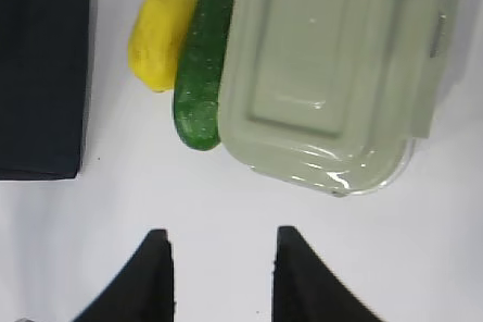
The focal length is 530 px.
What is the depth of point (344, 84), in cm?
22.7
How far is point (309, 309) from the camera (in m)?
0.084
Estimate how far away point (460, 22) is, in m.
0.256
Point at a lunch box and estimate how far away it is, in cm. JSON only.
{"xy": [335, 41], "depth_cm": 23.0}
